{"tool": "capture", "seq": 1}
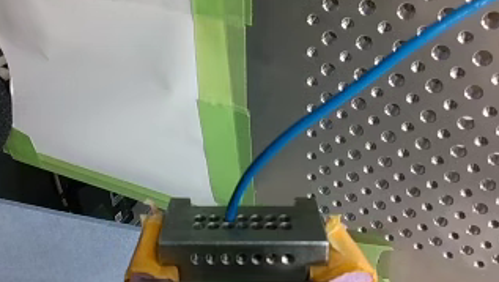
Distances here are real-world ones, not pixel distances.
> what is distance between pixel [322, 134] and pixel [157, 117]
~14.4 centimeters
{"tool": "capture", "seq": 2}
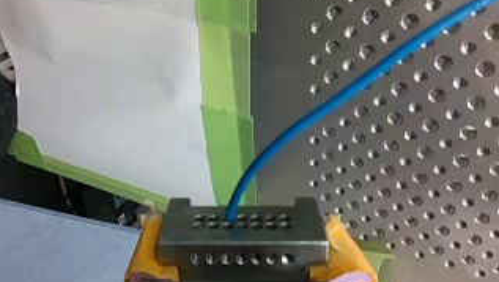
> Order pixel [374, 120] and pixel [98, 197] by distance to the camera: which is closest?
That would be pixel [374, 120].
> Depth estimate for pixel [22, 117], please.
Somewhere near 51.8 centimeters.
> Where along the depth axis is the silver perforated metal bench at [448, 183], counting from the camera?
Somewhere near 29.7 centimeters.
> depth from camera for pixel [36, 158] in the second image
Estimated at 54.6 centimeters.
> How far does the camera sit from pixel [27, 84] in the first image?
It's about 48.0 centimeters away.
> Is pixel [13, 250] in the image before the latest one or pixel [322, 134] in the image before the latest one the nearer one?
pixel [322, 134] in the image before the latest one
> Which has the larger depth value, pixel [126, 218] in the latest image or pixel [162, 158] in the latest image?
Probably pixel [126, 218] in the latest image.
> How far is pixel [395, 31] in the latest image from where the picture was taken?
That's 25.8 centimeters.
